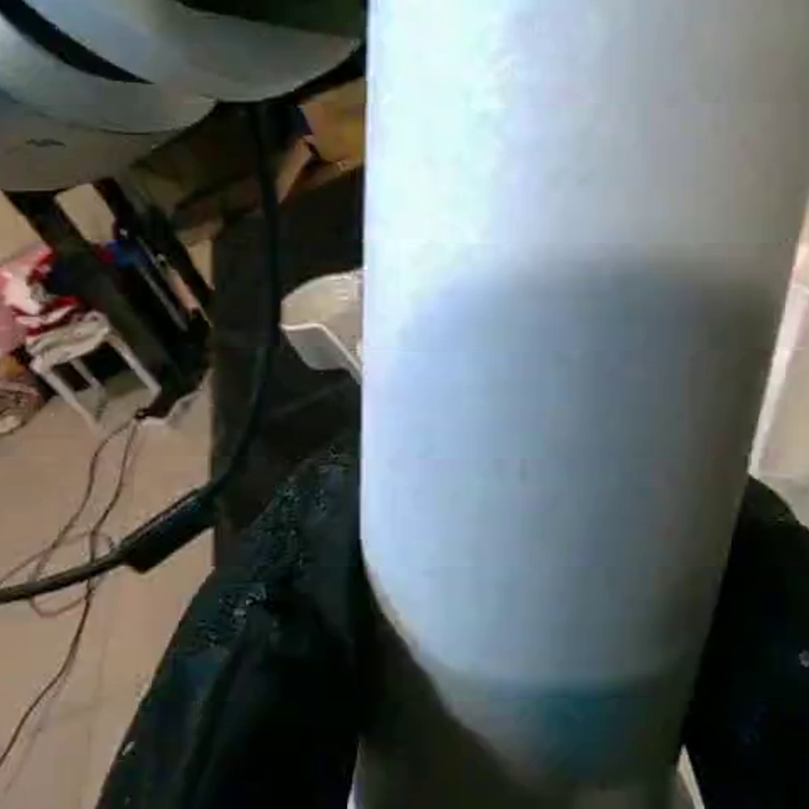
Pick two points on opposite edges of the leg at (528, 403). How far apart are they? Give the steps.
Real size ~ 3.9 cm
Edges: (363, 401), (759, 406)
Apparent size = sqrt((759 - 363)**2 + (406 - 401)**2) = 396 px
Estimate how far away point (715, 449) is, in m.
0.063
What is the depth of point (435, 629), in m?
0.068
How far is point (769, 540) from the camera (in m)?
0.077
